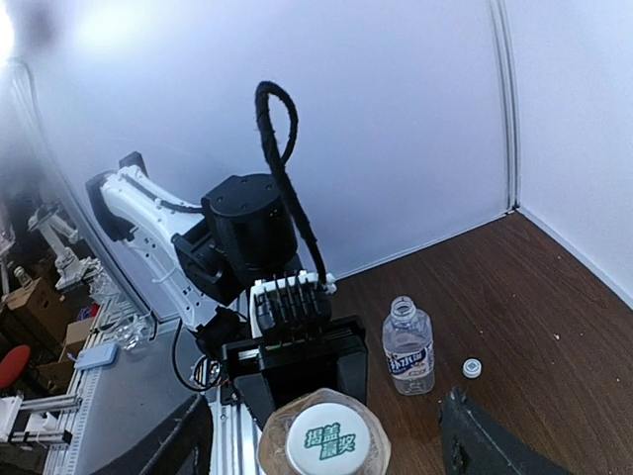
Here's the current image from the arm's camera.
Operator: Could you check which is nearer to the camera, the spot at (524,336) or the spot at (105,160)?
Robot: spot at (524,336)
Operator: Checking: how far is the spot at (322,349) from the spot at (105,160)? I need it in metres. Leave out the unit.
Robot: 0.613
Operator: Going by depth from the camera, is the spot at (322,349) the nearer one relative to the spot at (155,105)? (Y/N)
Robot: Y.
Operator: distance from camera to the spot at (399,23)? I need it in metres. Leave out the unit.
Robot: 0.555
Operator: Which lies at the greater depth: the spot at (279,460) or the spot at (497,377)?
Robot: spot at (497,377)
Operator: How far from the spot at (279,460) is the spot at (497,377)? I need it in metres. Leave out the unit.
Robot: 0.463
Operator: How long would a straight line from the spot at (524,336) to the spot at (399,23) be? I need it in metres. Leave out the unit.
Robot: 0.626
